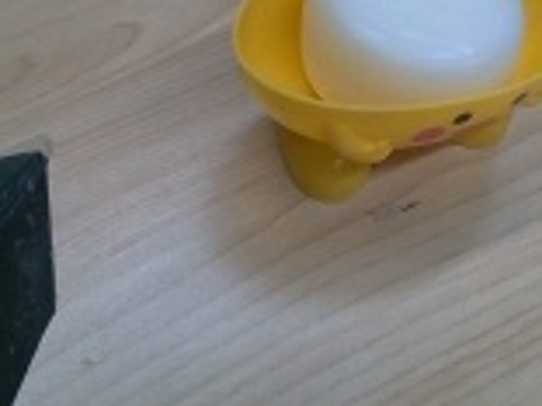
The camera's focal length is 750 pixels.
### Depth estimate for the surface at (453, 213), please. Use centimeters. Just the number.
26.0

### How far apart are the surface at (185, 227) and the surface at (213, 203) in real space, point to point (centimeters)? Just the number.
1.3

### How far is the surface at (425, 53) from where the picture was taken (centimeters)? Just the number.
21.1

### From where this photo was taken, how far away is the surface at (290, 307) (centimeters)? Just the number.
23.2

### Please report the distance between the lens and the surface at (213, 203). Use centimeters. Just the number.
24.7

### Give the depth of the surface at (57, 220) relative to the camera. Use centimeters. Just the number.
23.5

